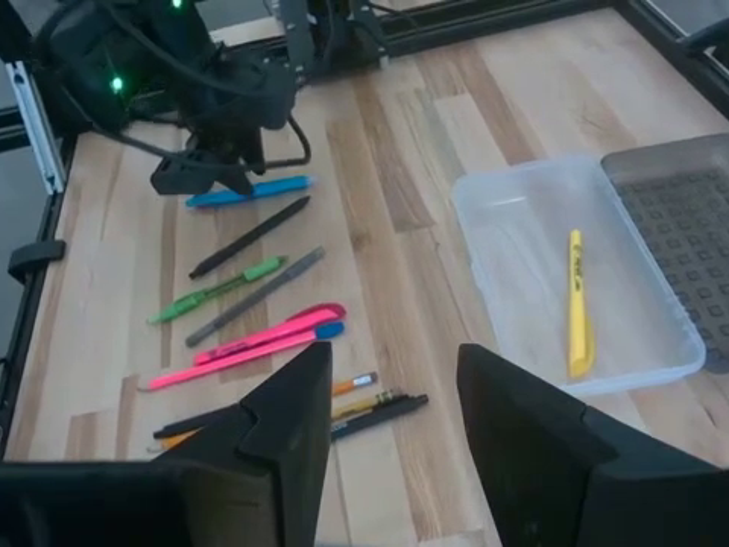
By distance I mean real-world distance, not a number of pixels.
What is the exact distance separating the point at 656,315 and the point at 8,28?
70.4cm

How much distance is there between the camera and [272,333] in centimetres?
42.3

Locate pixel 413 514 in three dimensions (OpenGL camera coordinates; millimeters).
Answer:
(34, -166, -338)

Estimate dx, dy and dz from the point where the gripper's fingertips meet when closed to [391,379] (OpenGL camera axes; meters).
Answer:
(0.014, -0.066, -0.286)

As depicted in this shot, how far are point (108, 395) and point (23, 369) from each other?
99 millimetres

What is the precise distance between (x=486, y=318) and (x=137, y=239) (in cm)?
36.8

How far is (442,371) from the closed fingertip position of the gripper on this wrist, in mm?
296

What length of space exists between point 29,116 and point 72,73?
12.27 inches

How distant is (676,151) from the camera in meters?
0.487

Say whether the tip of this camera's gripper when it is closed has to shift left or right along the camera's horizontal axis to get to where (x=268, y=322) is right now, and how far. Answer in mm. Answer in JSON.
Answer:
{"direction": "left", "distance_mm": 94}

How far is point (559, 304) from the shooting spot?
16.27 inches

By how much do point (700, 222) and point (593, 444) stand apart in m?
0.464

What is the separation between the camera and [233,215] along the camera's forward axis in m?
0.520

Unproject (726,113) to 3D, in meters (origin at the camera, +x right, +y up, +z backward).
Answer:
(0.370, 0.164, -0.511)

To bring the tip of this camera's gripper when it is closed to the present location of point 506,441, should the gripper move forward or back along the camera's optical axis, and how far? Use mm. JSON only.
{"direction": "back", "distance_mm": 28}

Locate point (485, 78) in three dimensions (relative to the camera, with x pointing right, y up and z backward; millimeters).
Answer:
(145, 236, -599)

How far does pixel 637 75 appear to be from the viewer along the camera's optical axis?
0.566 meters

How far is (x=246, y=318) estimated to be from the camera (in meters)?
0.445

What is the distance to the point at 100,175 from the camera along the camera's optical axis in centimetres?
58.7

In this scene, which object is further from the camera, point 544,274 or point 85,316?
point 85,316

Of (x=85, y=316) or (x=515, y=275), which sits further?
(x=85, y=316)

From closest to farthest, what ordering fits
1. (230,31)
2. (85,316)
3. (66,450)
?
(66,450)
(85,316)
(230,31)

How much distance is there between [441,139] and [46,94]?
489mm

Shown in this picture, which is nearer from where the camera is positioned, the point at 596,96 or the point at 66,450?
the point at 66,450

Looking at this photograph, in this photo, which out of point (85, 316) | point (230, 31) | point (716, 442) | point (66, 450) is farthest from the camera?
point (230, 31)

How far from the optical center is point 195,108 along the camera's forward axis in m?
0.404

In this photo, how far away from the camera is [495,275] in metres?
0.438
